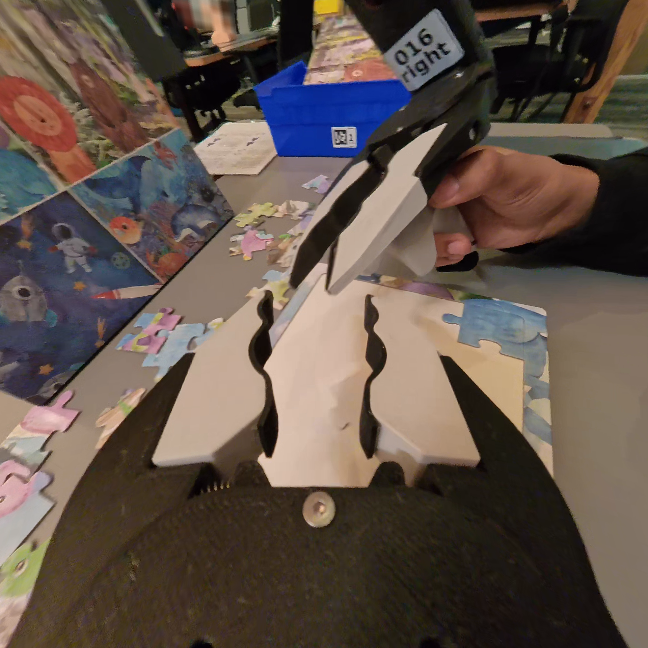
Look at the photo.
| the point at (235, 409) camera distance | 2.9 inches |
| distance camera to the point at (140, 158) | 11.1 inches |
| the point at (373, 335) / the point at (642, 249) distance | 10.1 inches |
| the point at (226, 54) vs the point at (373, 335) depth delta | 64.5 inches |
| viewer distance to the point at (268, 146) | 21.6 inches |
| the point at (642, 249) camera distance | 8.3 inches |
